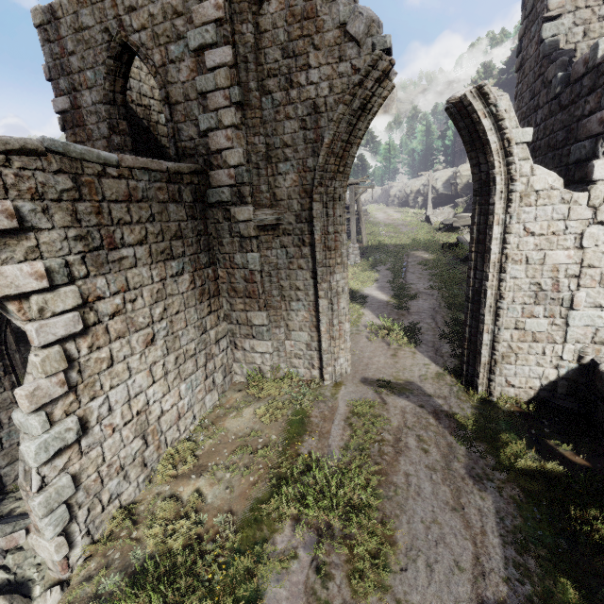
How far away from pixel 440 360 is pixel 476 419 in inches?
93.1

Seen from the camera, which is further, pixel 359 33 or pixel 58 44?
pixel 58 44

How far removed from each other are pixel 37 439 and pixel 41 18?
10737 mm

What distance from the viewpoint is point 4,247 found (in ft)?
13.4

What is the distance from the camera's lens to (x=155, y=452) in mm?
6582

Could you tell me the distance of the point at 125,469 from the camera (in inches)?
232

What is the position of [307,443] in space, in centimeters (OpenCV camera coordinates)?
(12, 318, 680)

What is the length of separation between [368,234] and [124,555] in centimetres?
2667

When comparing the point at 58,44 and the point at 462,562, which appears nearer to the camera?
the point at 462,562

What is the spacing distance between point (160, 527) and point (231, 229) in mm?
6546

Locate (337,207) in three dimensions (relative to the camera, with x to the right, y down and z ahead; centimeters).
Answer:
(88, -235, 750)

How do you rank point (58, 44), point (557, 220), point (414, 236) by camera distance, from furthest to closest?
point (414, 236) → point (58, 44) → point (557, 220)

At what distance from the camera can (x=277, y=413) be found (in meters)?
7.77

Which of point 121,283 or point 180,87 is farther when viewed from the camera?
point 180,87

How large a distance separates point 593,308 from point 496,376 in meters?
2.34

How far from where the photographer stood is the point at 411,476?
5.76 m

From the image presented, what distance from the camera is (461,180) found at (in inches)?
1361

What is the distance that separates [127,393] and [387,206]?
57.7 metres

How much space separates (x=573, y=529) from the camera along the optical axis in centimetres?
468

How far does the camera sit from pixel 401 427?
686cm

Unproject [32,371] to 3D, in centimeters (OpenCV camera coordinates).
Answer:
(-398, 103, 446)

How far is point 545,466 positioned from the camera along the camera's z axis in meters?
5.61

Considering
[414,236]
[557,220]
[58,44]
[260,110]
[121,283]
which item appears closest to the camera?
[121,283]
